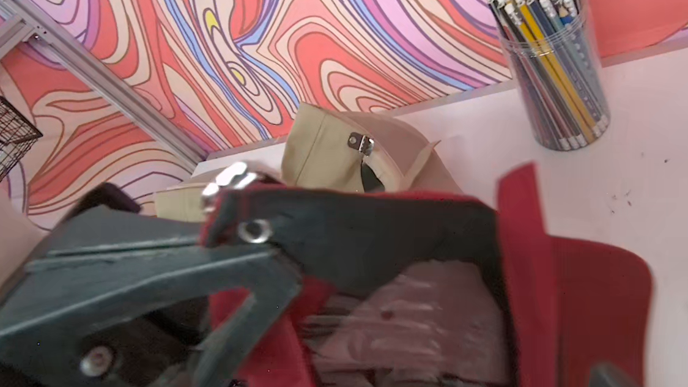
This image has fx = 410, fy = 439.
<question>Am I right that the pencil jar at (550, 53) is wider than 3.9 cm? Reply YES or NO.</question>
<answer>YES.</answer>
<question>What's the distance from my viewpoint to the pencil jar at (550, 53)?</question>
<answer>38.1 cm.</answer>
